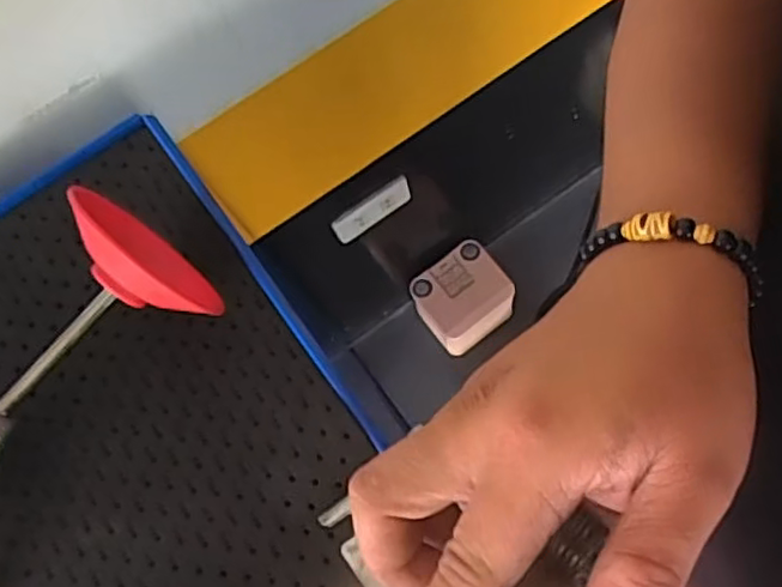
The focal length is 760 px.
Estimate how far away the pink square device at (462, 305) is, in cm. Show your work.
Edge pixels: (426, 326), (501, 268)
Actual size ≈ 18.0 cm
Size in pixels = sqrt((501 - 426)^2 + (326 - 268)^2) = 95 px
Depth = focal length * actual size / size in pixels = 760 * 18.0 / 95 = 144.0 cm
